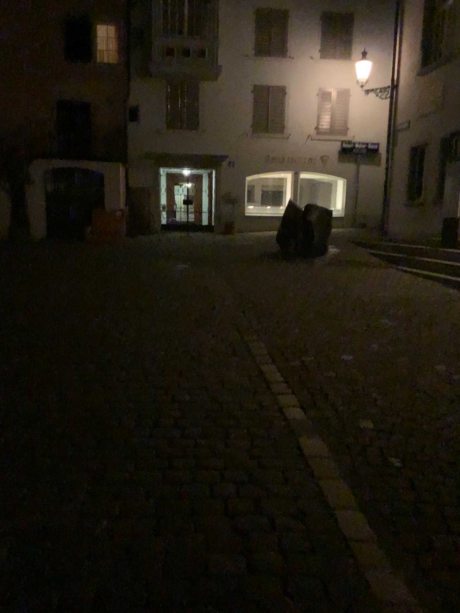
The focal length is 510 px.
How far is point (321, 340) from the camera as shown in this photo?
4648mm

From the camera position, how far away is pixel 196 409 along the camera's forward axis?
3.19m

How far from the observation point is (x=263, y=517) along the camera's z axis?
218cm

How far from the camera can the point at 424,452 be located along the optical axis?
2754mm

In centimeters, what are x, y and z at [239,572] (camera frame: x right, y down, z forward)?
(4, 99, 185)

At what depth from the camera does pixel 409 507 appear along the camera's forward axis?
228 centimetres

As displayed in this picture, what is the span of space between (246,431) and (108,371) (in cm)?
133

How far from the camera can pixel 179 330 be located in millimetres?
4938

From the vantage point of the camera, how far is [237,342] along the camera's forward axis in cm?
461

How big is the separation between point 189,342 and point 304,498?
242 centimetres

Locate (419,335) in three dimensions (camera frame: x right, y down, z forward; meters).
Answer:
(1.79, 0.33, 4.77)

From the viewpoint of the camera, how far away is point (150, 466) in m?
2.51

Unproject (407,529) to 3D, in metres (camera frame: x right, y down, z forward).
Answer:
(0.75, 0.96, 2.13)

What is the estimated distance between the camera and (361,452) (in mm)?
2762
